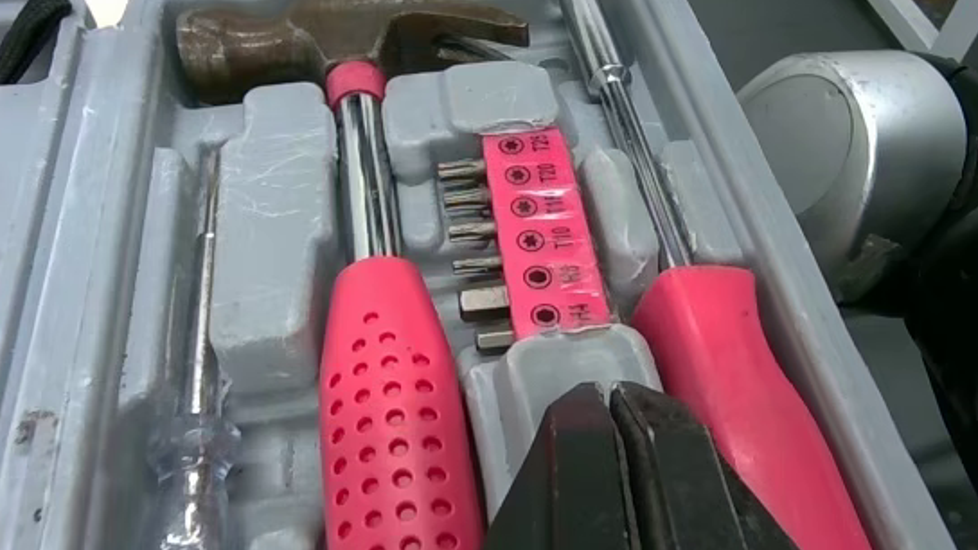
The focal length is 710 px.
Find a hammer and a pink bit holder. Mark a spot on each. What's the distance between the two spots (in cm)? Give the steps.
Hammer: at (385, 443), depth ≈ 9.9 cm
Pink bit holder: at (542, 256), depth ≈ 11.9 cm
Gap across the image ≈ 3.6 cm
Depth gap = 11.9 − 9.9 = 2.0 cm
Straight-line distance = √(gap across the image² + depth gap²) = √(3.6² + 2.0²) = 4.1 cm
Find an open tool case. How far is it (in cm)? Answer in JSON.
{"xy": [42, 371], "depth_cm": 10.1}
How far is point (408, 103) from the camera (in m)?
0.137
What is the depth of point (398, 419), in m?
0.102
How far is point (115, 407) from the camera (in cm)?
10.2
